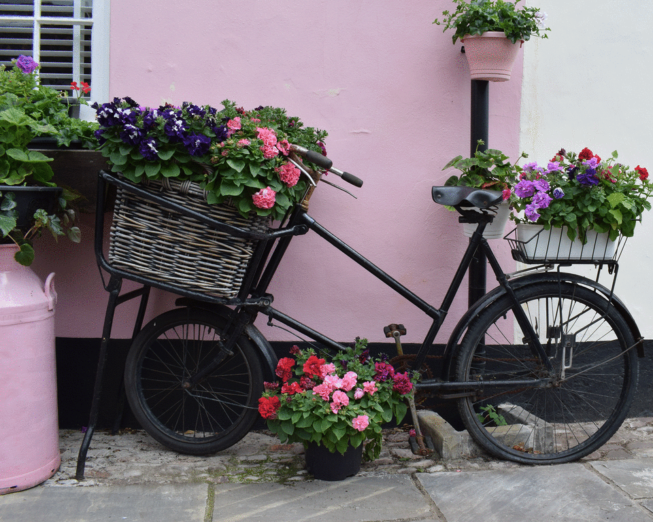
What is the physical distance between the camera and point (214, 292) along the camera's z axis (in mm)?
2730

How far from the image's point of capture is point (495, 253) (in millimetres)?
3508

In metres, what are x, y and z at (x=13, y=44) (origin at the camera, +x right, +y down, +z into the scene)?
(-1.75, -1.21, 3.39)

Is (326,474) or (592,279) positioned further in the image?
(592,279)

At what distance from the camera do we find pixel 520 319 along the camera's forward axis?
307 cm

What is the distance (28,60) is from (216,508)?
7.52ft

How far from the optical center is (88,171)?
296 centimetres

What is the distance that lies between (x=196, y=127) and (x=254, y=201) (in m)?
0.41

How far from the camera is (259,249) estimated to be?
2.79 meters

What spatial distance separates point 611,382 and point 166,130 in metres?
2.92

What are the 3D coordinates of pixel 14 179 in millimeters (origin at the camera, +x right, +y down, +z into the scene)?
(-1337, -351, 2605)

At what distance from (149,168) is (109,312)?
2.58 feet

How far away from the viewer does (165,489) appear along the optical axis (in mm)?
2816

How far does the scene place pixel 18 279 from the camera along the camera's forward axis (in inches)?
108

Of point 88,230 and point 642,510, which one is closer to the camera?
point 642,510

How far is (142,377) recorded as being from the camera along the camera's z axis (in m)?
3.44

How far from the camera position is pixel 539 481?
9.52ft

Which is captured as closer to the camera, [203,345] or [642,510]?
[642,510]

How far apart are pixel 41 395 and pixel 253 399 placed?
0.97 meters

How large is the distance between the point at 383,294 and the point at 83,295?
1717 mm

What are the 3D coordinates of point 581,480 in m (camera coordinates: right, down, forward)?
(1.22, 1.05, 2.91)
